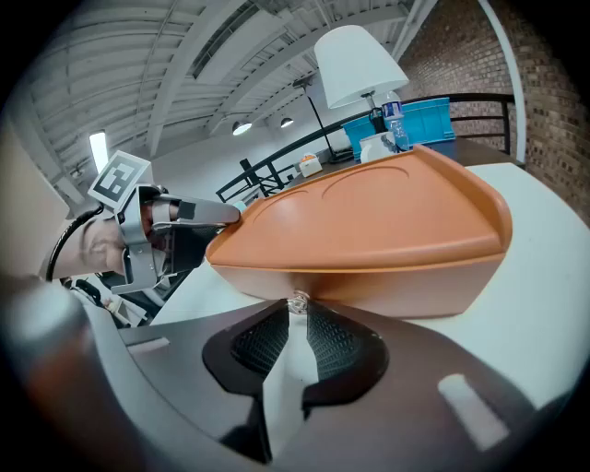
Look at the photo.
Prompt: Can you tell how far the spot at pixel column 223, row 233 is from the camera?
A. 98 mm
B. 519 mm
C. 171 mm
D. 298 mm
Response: C

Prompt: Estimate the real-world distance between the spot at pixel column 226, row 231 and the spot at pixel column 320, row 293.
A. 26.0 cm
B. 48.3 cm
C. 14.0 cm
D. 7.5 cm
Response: C

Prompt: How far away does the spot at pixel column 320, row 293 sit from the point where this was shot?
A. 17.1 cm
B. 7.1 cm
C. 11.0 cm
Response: C

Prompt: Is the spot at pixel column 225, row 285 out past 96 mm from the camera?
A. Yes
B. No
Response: A

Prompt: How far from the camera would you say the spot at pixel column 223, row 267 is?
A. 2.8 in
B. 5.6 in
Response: B

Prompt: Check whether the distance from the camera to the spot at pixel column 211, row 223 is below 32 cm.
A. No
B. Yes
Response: B

